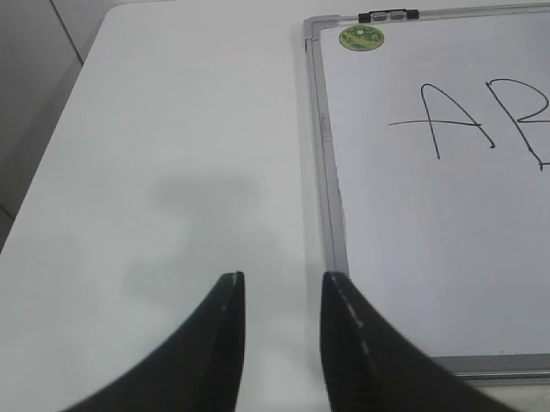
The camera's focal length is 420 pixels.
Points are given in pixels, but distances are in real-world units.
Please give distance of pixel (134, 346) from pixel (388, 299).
20.4 centimeters
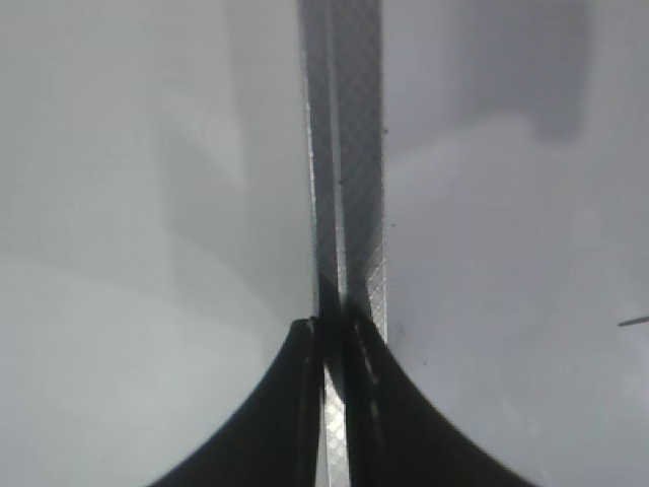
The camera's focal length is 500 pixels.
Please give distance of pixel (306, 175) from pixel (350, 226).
2.8 centimeters
